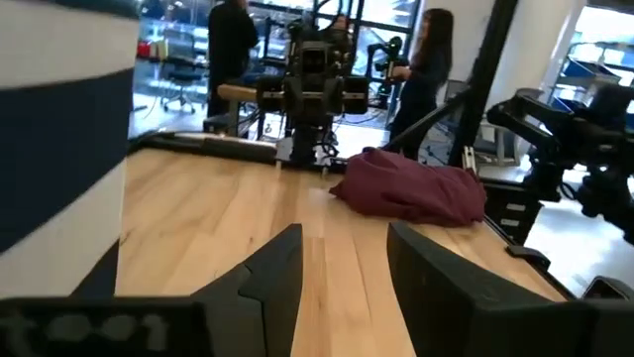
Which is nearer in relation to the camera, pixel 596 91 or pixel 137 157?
pixel 137 157

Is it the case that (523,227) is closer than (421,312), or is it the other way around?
(421,312)

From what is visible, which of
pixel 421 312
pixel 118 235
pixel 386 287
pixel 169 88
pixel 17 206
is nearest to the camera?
pixel 421 312

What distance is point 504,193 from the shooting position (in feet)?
2.619

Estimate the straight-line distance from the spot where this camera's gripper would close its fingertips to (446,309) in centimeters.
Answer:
4.6

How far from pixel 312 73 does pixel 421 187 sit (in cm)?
27.8

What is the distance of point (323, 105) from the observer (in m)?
0.549

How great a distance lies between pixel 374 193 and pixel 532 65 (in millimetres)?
3465

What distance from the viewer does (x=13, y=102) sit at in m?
0.112

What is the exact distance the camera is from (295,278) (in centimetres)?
8.5

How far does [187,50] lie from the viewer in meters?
4.448

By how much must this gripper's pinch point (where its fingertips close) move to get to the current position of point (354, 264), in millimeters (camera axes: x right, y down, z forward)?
(37, 91, 320)

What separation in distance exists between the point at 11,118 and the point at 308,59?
483 millimetres

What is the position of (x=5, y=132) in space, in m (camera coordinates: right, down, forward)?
(-0.111, -0.017, 0.112)

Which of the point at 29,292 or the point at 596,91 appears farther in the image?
the point at 596,91

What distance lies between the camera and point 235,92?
201.9 centimetres

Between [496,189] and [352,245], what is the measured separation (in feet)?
1.691

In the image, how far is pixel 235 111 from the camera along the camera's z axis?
214.2 cm

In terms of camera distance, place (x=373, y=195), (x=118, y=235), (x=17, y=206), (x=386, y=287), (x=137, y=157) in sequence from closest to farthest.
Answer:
(x=17, y=206) < (x=118, y=235) < (x=386, y=287) < (x=373, y=195) < (x=137, y=157)

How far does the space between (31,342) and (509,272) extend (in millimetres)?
544

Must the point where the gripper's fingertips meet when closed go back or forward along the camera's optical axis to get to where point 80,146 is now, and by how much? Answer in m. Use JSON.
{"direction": "forward", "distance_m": 0.052}

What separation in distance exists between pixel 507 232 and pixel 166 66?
4.838 metres

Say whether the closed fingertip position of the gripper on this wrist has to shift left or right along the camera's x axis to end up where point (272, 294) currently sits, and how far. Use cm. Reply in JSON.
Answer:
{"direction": "left", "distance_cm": 1.9}

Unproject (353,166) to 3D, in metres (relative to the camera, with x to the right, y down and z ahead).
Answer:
(0.064, -0.029, 0.606)

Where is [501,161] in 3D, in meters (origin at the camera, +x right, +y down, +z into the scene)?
(1.970, -0.222, 3.440)

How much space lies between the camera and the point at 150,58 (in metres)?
4.350

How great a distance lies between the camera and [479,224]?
0.615 metres
